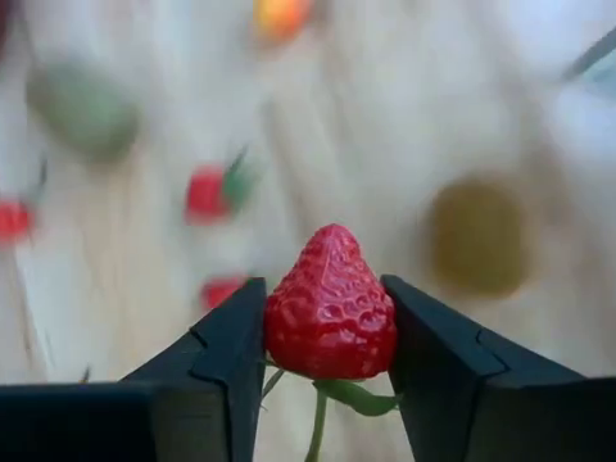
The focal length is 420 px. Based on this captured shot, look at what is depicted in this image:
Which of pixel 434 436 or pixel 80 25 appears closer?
pixel 434 436

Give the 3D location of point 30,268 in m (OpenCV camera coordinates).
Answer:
(-0.176, 0.024, 0.257)

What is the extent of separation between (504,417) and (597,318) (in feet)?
0.89

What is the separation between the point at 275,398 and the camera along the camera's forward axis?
25.8 centimetres

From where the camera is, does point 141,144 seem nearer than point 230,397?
No

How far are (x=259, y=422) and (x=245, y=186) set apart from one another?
147 millimetres

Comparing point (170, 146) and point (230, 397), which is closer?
point (230, 397)

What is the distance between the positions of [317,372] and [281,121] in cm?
21.6

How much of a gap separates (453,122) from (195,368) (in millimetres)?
264

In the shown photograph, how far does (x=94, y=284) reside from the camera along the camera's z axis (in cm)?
25.8

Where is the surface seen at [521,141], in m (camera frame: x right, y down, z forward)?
(0.142, -0.059, 0.282)

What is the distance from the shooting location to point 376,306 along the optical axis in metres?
0.09

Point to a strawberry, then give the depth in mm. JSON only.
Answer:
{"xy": [330, 306], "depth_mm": 86}

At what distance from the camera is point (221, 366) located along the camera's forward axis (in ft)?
0.21

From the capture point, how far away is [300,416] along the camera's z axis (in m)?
0.26

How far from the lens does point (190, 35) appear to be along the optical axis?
0.28 m

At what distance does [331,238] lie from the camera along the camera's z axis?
0.327 feet

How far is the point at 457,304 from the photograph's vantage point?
271mm
